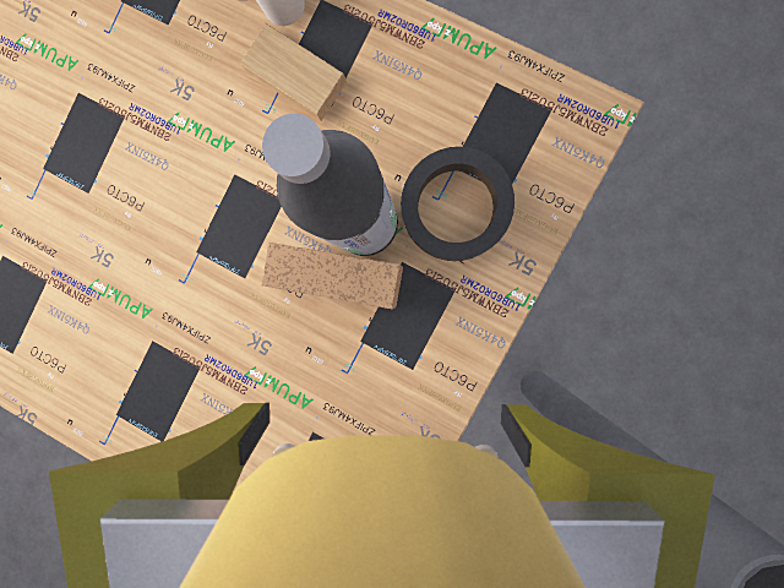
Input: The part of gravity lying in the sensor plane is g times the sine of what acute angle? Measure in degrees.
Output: 5
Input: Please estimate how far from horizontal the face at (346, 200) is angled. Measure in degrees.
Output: 64
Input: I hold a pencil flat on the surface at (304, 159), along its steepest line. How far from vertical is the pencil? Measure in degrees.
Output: 90
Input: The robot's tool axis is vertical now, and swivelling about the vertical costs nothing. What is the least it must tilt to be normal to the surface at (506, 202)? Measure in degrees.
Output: 0
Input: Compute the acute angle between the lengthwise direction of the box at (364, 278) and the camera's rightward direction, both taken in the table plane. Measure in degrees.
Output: 10
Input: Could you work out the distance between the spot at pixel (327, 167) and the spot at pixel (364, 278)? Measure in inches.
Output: 6
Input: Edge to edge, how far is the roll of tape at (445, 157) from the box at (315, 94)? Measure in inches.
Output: 4
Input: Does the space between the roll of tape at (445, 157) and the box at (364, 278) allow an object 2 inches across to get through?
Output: Nope
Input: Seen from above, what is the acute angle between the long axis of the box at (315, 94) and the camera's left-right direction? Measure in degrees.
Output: 34
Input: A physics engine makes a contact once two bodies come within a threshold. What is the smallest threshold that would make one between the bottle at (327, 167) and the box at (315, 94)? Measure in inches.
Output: 3
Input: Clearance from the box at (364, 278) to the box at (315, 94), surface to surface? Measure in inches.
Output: 5
